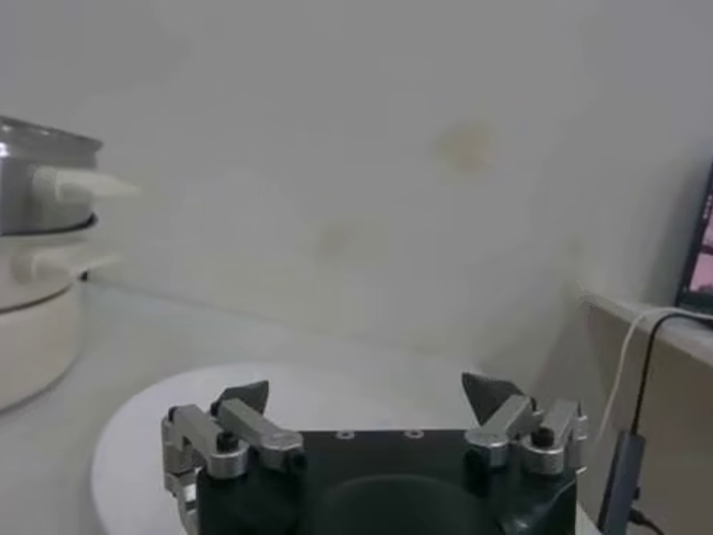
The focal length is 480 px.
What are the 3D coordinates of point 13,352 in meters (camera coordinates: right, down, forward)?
(-0.266, 0.066, 0.361)

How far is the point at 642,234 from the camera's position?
737 mm

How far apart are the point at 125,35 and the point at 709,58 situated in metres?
0.831

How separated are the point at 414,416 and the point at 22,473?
356mm

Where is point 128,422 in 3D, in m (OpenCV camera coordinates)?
(-0.177, 0.120, 0.365)

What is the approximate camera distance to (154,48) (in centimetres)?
68.1

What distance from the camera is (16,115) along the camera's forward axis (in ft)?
2.242

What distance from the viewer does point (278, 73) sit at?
2.224 ft

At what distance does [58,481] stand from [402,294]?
51.0cm

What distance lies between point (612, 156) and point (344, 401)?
535mm

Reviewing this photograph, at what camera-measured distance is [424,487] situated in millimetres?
135

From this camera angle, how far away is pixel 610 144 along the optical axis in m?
0.707

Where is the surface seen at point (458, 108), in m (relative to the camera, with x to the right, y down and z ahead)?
(0.145, -0.226, 0.688)

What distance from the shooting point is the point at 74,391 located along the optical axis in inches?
16.84

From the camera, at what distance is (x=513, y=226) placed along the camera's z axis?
0.724m

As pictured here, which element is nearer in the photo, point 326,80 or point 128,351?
point 128,351

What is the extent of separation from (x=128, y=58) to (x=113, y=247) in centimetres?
27.4

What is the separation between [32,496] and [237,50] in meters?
0.594

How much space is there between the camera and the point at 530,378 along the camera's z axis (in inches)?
30.40

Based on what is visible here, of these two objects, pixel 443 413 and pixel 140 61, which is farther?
pixel 140 61
